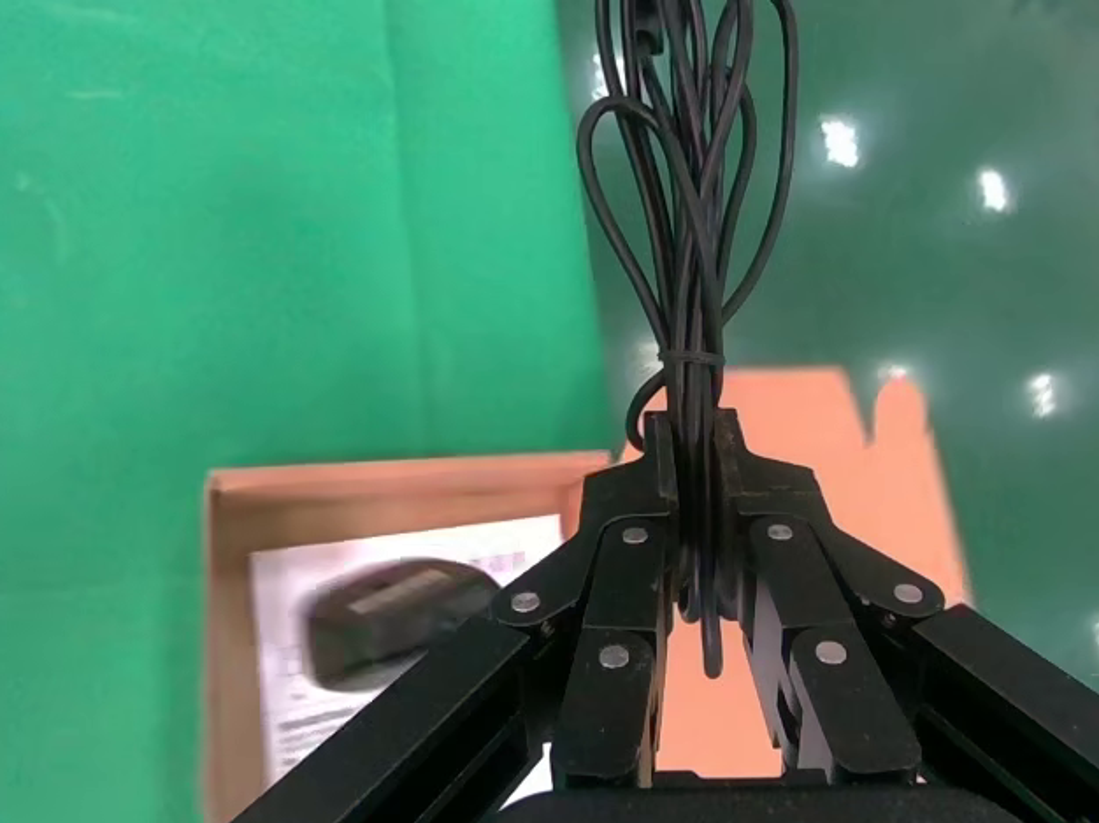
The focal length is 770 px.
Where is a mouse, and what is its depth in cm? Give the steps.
Pixel: (394, 609)
Edges: (307, 667), (467, 565)
Span in pixels = sqrt((467 - 307)^2 + (667 - 565)^2) = 190 px
Actual span: about 7.7 cm
Depth = focal length * actual span / span in pixels = 770 * 7.7 / 190 = 31.2 cm
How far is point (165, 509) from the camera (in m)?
0.319
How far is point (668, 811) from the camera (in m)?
0.066
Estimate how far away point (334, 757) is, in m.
0.077
